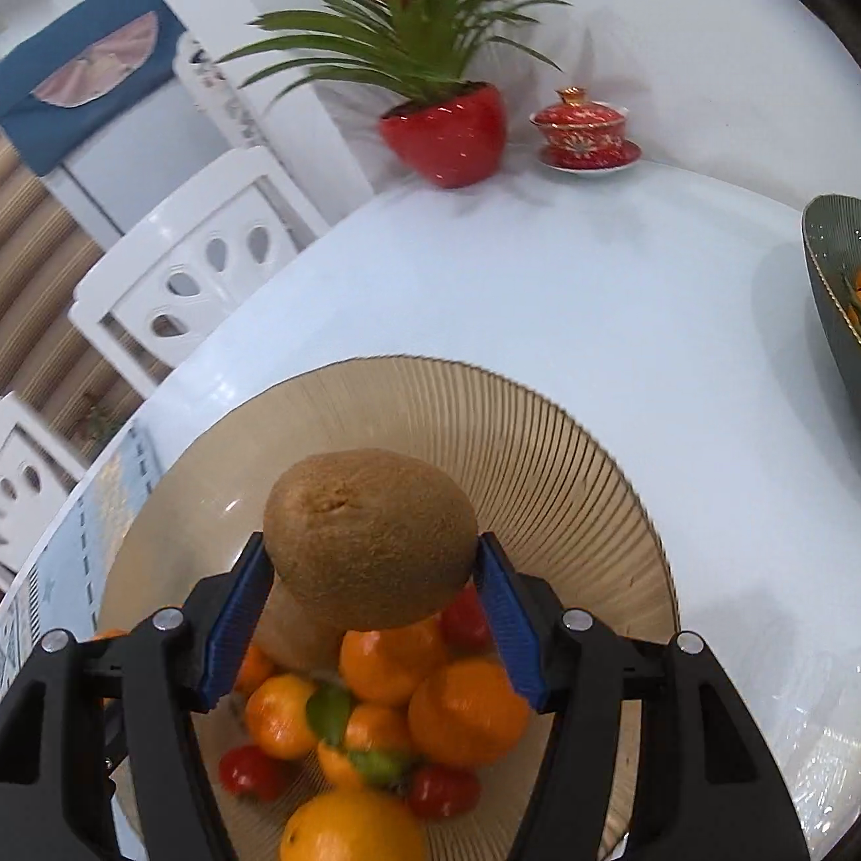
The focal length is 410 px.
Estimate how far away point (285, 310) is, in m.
0.416
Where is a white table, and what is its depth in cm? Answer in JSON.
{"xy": [569, 299], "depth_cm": 25.5}
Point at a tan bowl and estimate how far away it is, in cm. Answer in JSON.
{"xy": [569, 451], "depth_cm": 12.9}
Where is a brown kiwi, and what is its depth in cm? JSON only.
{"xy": [370, 537], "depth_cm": 9.0}
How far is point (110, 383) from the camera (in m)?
1.472
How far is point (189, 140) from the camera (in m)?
0.706
